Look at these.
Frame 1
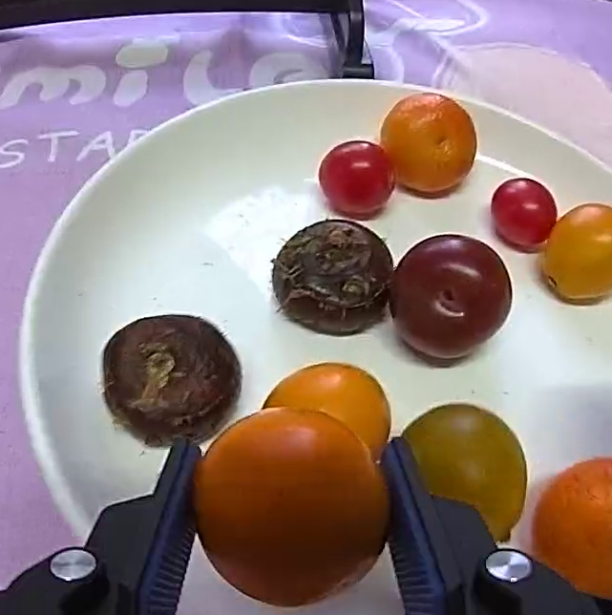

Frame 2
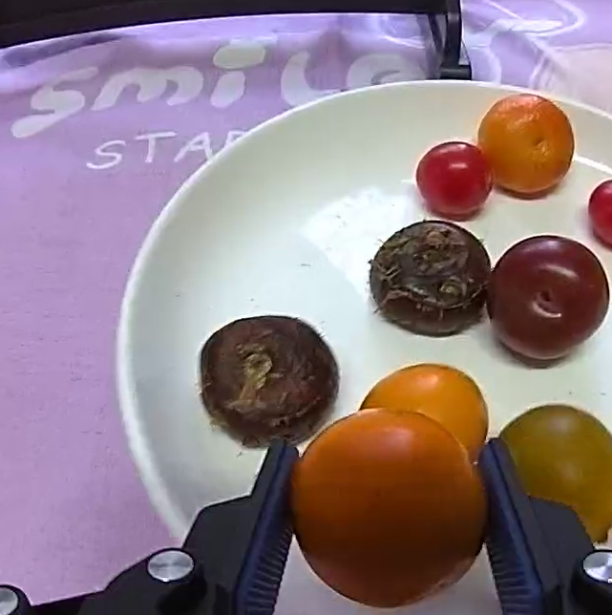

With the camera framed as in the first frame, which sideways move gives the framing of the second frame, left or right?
left
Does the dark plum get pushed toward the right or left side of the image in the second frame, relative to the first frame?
right
